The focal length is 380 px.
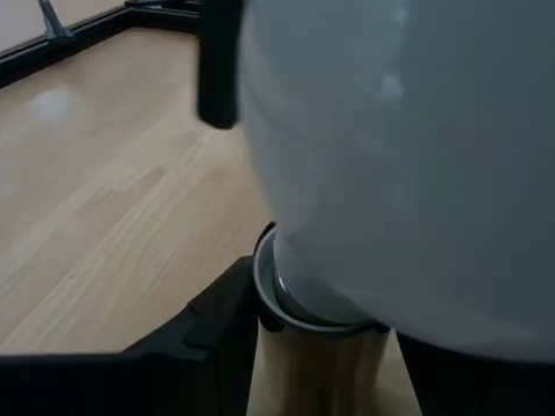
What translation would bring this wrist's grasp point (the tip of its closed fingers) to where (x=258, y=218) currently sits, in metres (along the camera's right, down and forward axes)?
(-0.026, -0.013, 0.117)

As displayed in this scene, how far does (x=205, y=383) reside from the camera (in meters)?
0.055

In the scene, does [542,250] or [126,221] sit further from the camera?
[126,221]

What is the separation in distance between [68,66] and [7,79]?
0.187 ft

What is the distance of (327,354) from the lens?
0.293ft

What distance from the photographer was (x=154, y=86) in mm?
364

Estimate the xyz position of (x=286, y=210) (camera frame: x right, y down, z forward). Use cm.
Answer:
(0.2, 0.0, 6.3)

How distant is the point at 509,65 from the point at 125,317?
180 mm

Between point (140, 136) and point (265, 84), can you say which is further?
point (140, 136)

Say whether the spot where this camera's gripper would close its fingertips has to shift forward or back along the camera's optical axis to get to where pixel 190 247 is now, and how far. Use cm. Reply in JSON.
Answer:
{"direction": "forward", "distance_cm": 10.0}

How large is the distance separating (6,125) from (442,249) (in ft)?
1.184

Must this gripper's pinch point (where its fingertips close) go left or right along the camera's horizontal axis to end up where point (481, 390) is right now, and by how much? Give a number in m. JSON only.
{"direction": "right", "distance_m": 0.020}

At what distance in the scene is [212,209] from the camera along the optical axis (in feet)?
0.763

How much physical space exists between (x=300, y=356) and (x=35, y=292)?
0.511 ft

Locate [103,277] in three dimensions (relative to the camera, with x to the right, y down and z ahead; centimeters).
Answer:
(-8.8, 3.6, 19.3)

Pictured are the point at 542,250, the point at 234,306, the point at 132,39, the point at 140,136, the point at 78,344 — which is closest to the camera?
the point at 542,250

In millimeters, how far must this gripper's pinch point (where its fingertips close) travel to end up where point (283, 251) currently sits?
33

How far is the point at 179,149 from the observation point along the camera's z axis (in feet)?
0.923

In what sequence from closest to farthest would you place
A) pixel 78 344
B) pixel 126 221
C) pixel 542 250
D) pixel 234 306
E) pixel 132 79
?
1. pixel 542 250
2. pixel 234 306
3. pixel 78 344
4. pixel 126 221
5. pixel 132 79

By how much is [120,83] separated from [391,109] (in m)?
0.380

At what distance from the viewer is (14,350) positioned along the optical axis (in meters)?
0.164

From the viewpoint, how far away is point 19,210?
231mm

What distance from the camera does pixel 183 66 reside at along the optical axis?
40.2cm

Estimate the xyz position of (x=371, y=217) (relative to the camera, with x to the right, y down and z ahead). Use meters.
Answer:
(0.013, 0.001, 0.052)

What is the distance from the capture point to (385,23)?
0.042 metres

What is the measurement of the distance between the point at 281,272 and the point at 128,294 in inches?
5.02

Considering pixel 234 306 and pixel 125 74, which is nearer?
pixel 234 306
